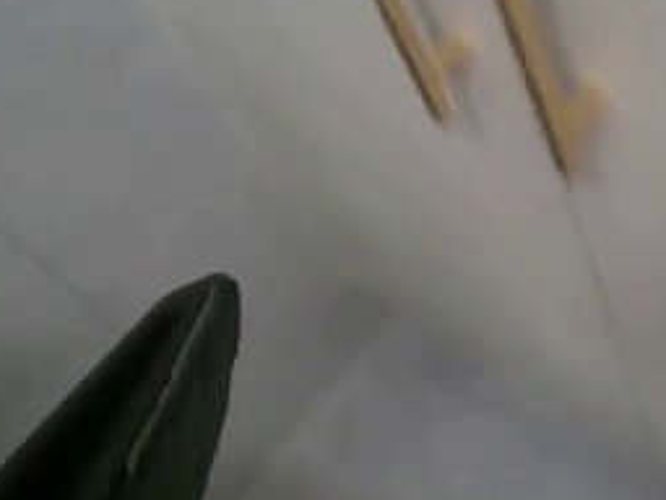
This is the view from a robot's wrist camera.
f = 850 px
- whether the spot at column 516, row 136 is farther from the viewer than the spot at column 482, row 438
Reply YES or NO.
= NO.
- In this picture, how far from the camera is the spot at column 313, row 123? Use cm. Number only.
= 68.7
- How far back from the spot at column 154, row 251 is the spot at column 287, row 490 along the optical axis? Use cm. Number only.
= 16.2
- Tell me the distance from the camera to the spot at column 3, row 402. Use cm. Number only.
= 82.2
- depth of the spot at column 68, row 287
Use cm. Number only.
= 81.7
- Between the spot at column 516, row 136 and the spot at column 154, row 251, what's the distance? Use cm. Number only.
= 47.9
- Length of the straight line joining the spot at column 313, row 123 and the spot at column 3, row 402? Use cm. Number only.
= 38.6
